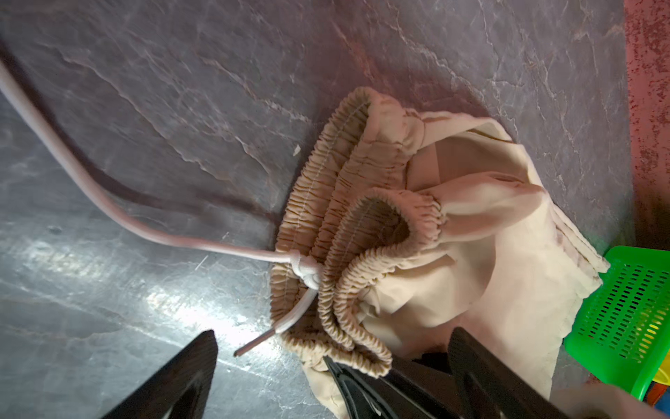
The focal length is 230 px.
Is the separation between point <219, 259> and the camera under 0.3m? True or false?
True.
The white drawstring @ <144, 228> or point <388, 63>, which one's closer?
The white drawstring @ <144, 228>.
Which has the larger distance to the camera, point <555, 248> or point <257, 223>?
Point <555, 248>.
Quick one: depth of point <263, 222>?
0.137m.
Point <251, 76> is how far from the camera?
0.118m.
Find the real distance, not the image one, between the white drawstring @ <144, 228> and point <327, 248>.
0.089m.
